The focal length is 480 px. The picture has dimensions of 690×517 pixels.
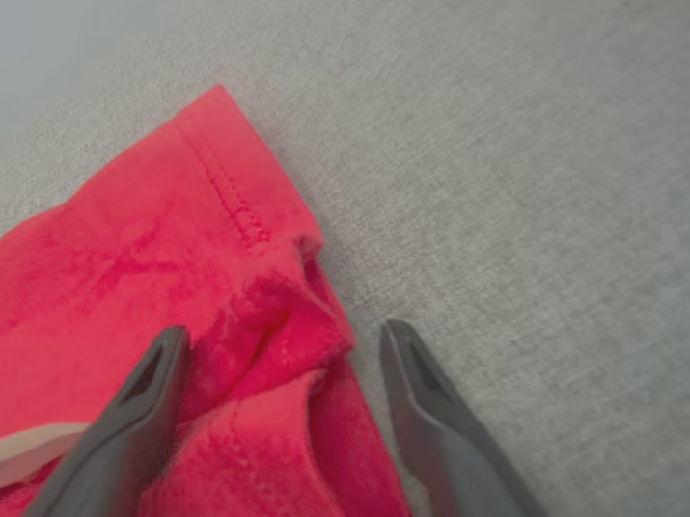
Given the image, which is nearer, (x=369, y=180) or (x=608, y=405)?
(x=608, y=405)

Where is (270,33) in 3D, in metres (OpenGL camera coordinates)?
(-0.029, 0.085, -0.183)

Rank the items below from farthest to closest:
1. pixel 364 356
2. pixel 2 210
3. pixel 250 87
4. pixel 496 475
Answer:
pixel 2 210 > pixel 250 87 > pixel 364 356 > pixel 496 475

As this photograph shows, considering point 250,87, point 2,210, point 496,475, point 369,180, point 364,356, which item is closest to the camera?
point 496,475

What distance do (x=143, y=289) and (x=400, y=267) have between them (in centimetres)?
6.5

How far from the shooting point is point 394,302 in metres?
0.105

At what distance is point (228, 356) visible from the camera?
96mm

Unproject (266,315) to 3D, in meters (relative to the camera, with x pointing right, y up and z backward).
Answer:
(-0.016, -0.011, -0.093)

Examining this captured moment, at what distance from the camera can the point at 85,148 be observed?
0.209m

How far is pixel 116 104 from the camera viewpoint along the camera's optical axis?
0.715 feet

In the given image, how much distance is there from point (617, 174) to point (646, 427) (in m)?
0.049

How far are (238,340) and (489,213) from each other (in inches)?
2.33

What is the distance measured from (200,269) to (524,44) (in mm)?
97

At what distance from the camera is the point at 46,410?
10.7 centimetres

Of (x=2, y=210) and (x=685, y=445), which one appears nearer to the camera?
(x=685, y=445)

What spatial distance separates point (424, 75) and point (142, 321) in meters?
0.099

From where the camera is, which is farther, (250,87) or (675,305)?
(250,87)

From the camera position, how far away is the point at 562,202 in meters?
0.102

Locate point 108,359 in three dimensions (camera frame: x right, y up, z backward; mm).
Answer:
(-59, -25, -111)

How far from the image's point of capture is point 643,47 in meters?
0.114

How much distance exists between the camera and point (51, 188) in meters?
0.203

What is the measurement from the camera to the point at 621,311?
8.8 centimetres

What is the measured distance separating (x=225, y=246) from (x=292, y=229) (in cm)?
1.7
